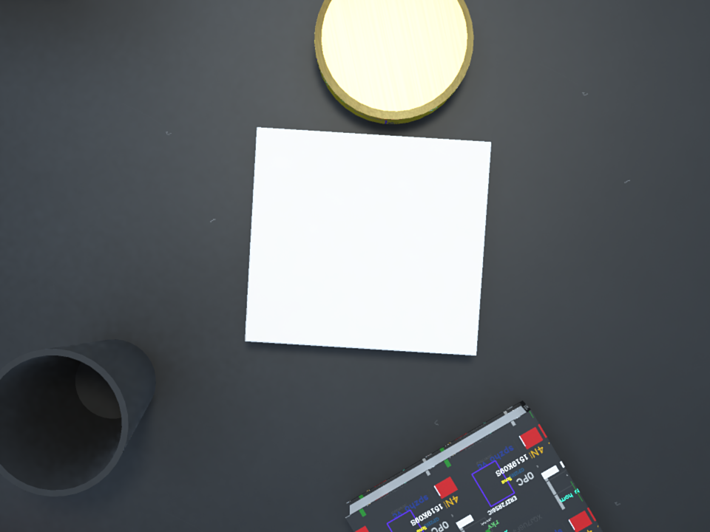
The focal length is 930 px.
The camera sees the box at (367, 241) at a depth of 50.5 centimeters.
Measured from the camera, the spot at (308, 499) is 54.4 centimeters away.
The camera depth at the spot at (285, 189) is 50.4 centimeters.
The distance between the camera and the spot at (521, 498) comes out to 51.7 centimeters.
The spot at (130, 253) lies at roughly 53.6 centimeters from the camera.
The actual distance between the box at (367, 241) and the spot at (523, 187) is close to 9.9 centimeters.
The 3D distance between the spot at (285, 189) and the spot at (308, 499) comes to 18.2 centimeters.
